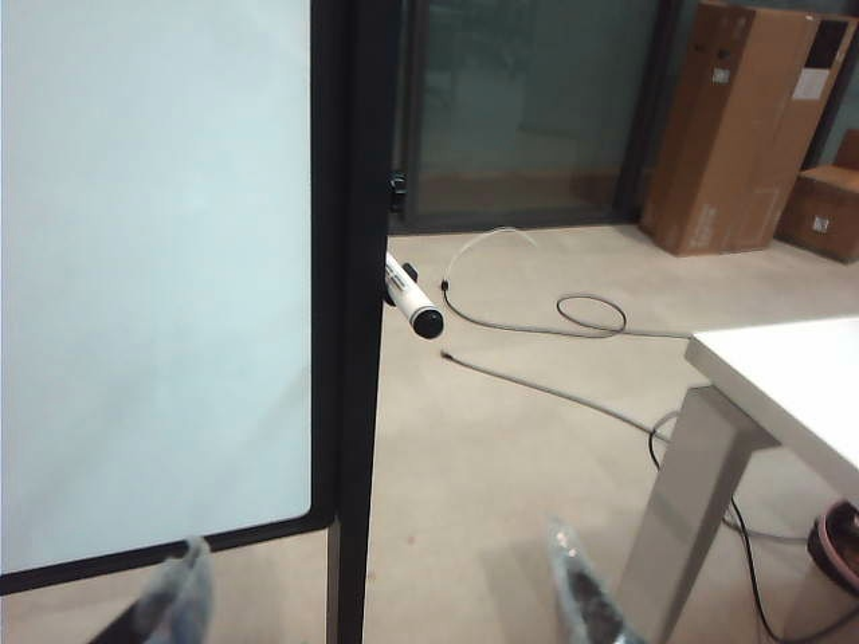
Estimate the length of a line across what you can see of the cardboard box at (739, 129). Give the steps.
True size ≈ 57.6 cm
Opposite edges: (671, 111), (807, 148)
Apparent size = sqrt((807 - 671)^2 + (148 - 111)^2) = 141 px
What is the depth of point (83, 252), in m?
0.27
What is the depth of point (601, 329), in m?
2.01
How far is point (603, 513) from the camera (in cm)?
129.7
